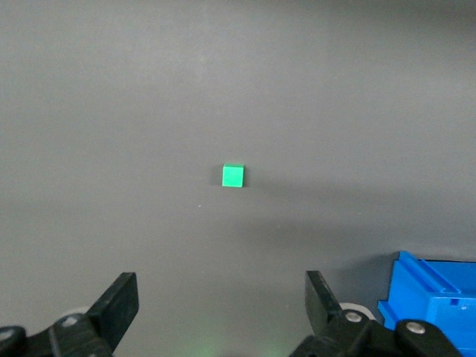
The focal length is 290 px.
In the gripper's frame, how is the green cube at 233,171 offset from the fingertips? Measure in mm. left by 2 mm, up by 50 mm and forward by 354 mm
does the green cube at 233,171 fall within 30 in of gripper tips yes
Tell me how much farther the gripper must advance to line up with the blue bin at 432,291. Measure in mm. 280 mm
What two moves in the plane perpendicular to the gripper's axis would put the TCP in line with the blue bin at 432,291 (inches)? right by 12.4 in and down by 5.5 in
